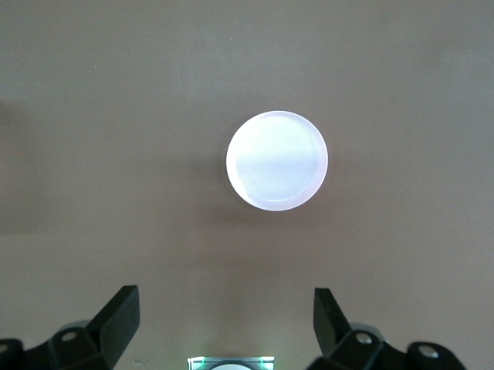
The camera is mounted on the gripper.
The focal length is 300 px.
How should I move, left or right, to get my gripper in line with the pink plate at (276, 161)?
Right.

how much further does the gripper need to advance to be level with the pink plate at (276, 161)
Approx. 40.2 cm.

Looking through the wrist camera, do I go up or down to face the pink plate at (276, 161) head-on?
Up.

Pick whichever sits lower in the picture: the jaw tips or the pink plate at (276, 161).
The jaw tips.

